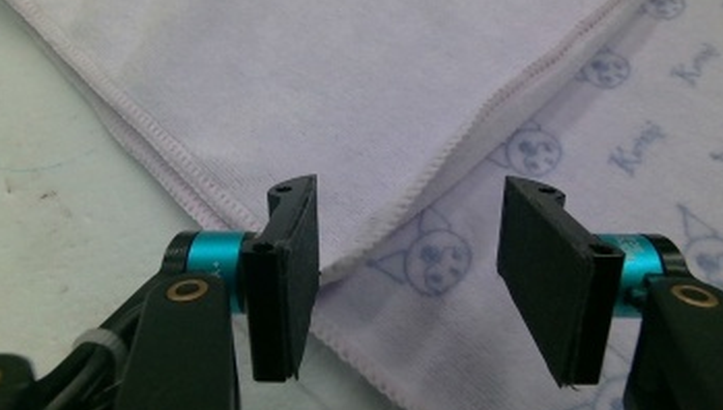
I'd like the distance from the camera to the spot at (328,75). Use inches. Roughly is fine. 7
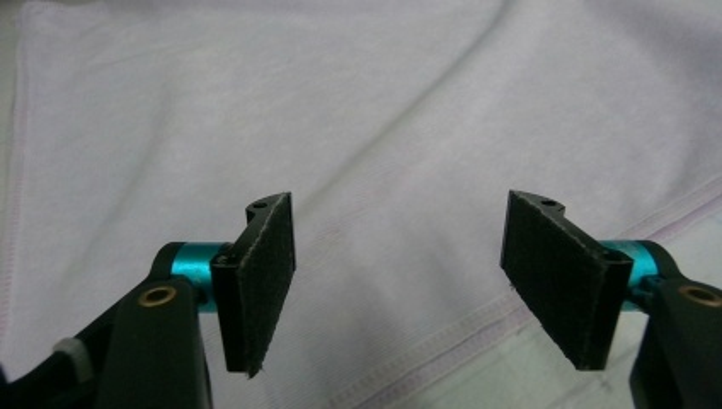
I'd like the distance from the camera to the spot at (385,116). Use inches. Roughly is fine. 8
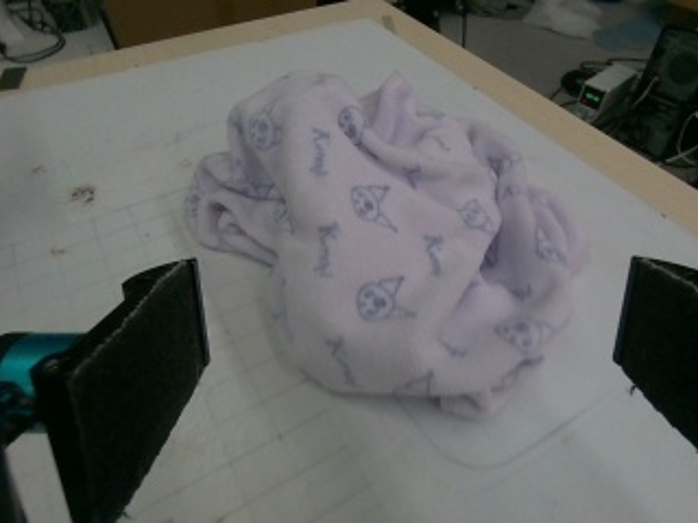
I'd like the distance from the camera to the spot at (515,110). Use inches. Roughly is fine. 17
